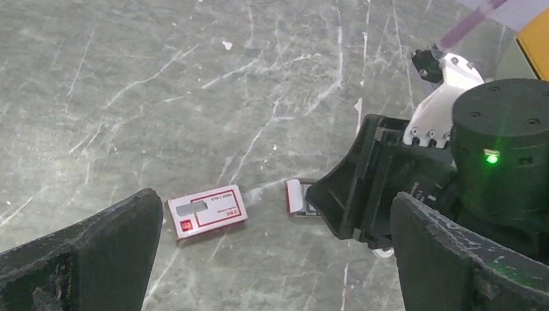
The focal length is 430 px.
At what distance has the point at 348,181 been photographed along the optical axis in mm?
346

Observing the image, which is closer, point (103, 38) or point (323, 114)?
point (103, 38)

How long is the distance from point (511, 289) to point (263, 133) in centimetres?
41.3

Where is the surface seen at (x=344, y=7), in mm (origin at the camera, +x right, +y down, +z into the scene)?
(100, -211, 605)

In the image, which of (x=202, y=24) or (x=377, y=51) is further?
(x=377, y=51)

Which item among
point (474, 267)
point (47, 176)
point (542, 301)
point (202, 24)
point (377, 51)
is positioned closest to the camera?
point (542, 301)

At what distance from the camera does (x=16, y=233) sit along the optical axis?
35.7cm

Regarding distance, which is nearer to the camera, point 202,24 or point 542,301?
point 542,301

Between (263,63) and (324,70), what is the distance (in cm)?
8.3

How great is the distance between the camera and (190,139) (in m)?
0.444

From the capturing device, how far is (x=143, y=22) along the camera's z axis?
1.565ft

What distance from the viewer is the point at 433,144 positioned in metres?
0.311

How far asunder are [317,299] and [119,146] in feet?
0.798

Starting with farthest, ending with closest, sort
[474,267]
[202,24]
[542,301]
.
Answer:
[202,24]
[474,267]
[542,301]

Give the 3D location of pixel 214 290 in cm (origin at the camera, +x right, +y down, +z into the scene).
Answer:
(-5.4, 12.3, 39.5)

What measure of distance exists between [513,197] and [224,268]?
0.885ft

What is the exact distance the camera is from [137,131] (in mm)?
427

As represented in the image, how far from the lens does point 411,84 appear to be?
59.4 centimetres

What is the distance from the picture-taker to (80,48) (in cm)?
43.9

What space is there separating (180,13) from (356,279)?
14.03 inches

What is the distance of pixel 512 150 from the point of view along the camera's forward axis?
0.196 metres

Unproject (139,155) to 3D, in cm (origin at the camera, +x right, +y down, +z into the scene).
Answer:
(-12.9, -0.1, 41.8)

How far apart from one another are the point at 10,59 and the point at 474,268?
0.450m
